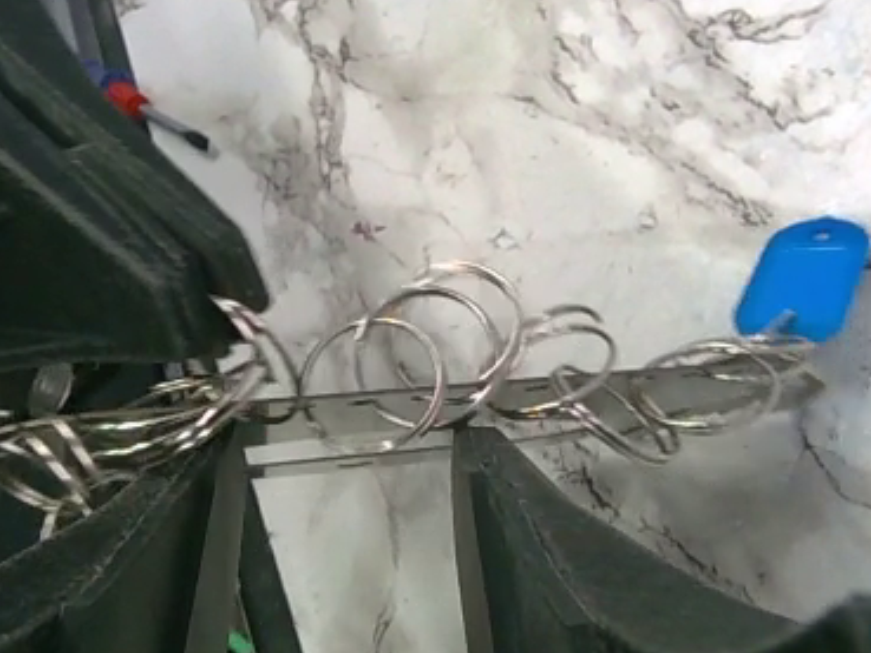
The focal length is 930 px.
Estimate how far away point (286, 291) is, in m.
0.33
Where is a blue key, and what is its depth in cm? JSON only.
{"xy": [801, 293], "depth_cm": 19.3}
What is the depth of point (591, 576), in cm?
8.4
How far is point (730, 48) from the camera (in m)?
0.25
